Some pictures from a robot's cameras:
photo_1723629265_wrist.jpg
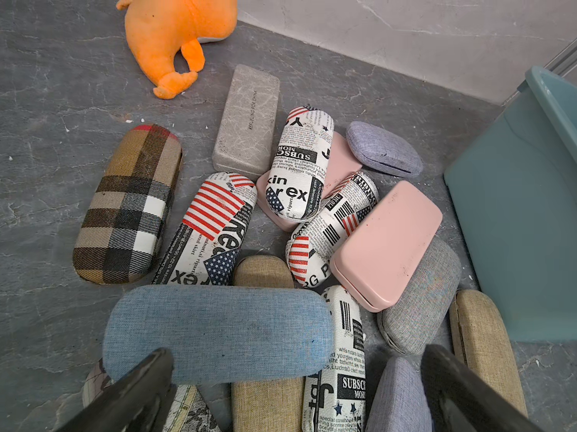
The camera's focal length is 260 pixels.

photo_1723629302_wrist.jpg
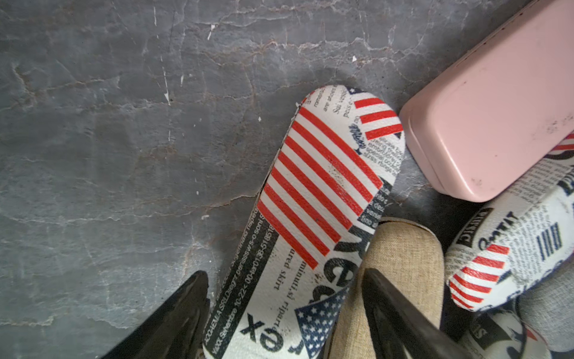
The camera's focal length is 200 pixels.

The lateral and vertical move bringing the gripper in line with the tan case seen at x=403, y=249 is 2.5 inches to the right and 0.1 inches up.
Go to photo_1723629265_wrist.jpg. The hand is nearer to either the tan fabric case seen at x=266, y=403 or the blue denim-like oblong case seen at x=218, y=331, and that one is the blue denim-like oblong case.
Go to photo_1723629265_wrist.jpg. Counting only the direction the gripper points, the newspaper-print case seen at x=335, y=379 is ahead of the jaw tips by 2.6 inches.
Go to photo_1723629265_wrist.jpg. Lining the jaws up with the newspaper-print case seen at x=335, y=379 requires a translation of 1.1 inches to the right and 4.2 inches down.
